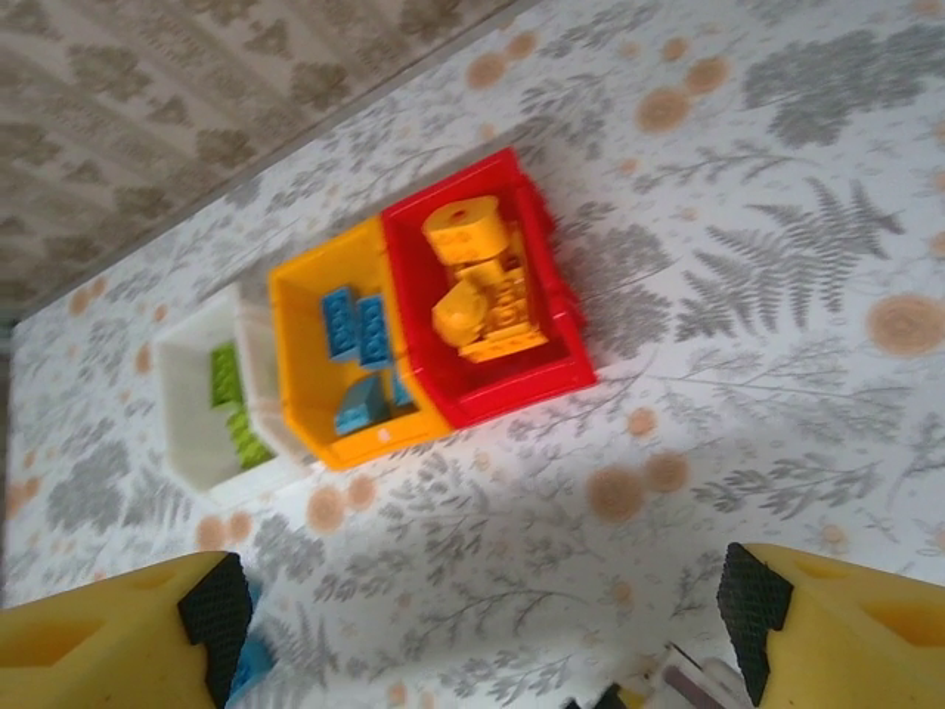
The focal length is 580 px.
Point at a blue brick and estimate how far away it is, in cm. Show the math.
Pixel: (340, 302)
Edge pixels: (337, 290), (343, 361)
Span in the image = sqrt((343 - 337)^2 + (361 - 290)^2) = 71 px
Physical span ≈ 6.8 cm
Depth = focal length * physical span / span in the image = 580 * 6.8 / 71 = 55.5 cm
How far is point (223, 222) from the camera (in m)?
0.67
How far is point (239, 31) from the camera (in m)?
0.53
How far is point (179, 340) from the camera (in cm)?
56.4
